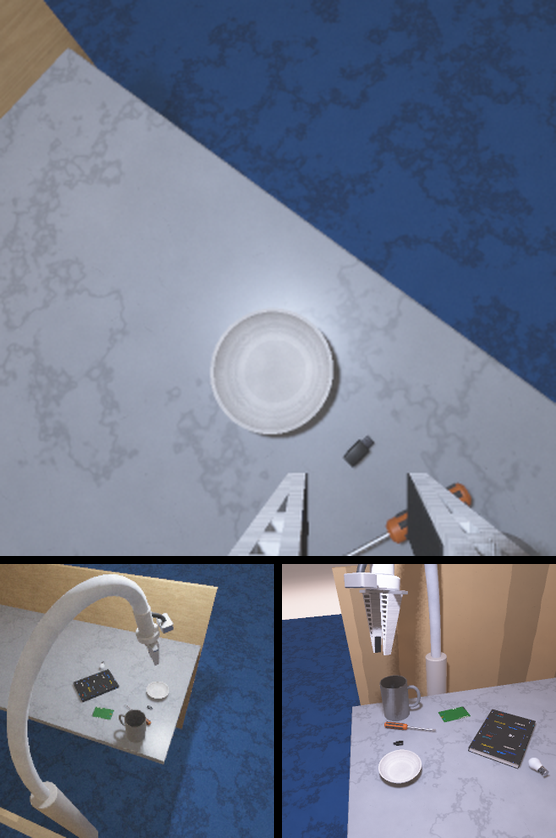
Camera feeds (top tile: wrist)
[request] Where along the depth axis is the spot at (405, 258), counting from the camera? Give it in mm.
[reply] 1287 millimeters.
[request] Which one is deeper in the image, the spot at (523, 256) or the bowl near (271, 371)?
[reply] The spot at (523, 256).
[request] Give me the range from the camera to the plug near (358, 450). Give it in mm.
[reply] 365 millimeters.
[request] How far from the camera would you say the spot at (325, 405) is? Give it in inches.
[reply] 15.2 inches.
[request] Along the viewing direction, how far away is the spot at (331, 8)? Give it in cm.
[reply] 153.8 centimeters.
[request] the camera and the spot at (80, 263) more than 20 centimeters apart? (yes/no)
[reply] Yes.
